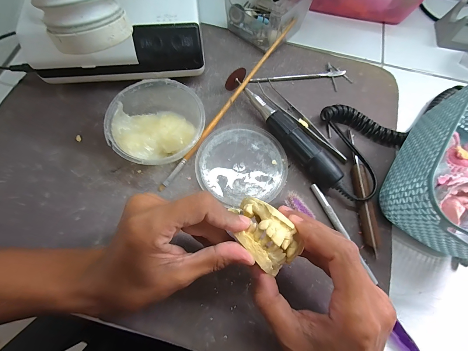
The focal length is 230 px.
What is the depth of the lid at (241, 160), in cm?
27.1
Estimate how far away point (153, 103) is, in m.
0.243
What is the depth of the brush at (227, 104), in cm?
28.1
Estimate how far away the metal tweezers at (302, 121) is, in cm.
29.1
